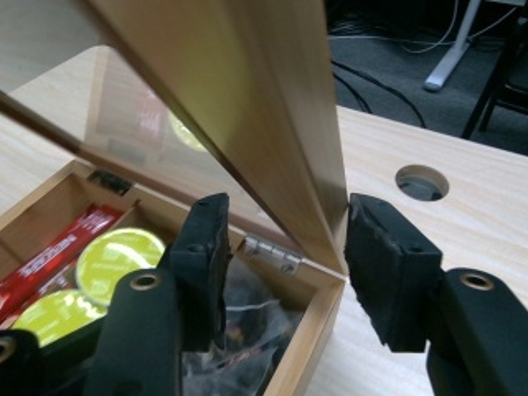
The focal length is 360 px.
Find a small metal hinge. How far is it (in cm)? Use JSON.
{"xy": [261, 249], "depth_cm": 22.1}
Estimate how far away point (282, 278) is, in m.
0.213
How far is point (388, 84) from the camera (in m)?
1.584
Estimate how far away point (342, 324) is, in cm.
26.1
